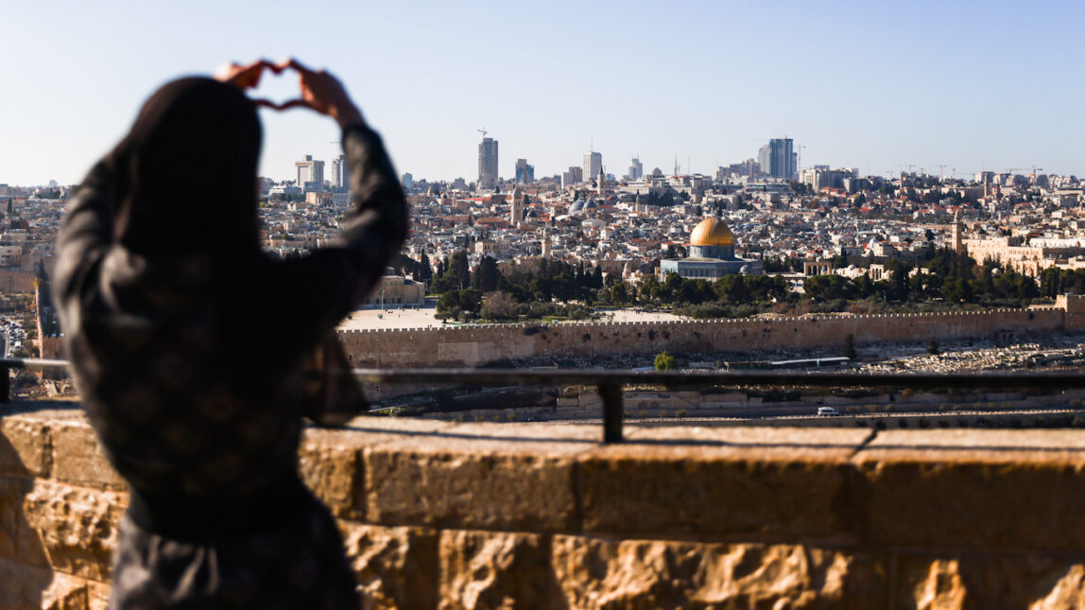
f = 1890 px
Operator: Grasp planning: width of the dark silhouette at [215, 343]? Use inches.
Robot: 18 inches.
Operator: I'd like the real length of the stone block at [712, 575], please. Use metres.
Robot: 0.83 metres.
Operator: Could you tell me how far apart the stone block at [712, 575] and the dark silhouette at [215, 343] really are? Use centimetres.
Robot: 175 centimetres.
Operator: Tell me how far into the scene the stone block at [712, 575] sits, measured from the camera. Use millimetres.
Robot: 4724 millimetres.
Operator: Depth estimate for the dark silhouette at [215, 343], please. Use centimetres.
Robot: 344 centimetres.
